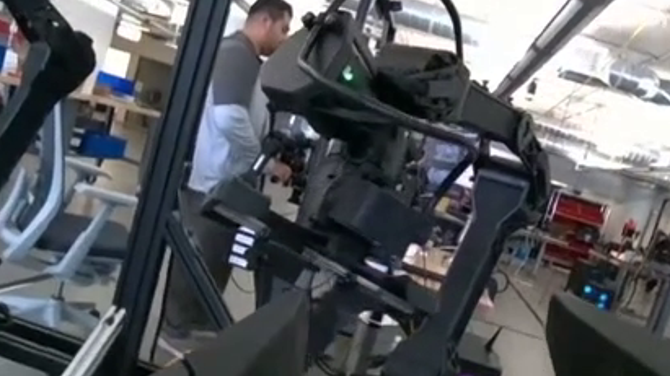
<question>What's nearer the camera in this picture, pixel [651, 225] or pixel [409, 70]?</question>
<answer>Pixel [409, 70]</answer>
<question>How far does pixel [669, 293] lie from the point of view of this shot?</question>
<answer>4.75 meters</answer>
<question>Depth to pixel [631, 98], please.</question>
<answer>4.79 meters</answer>
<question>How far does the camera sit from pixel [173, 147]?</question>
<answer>0.63 meters</answer>
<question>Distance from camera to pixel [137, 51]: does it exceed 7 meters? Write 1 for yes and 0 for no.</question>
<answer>0</answer>
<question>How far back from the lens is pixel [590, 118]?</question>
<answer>4.94 meters</answer>
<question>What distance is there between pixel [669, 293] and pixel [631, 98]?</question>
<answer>1.91 meters</answer>
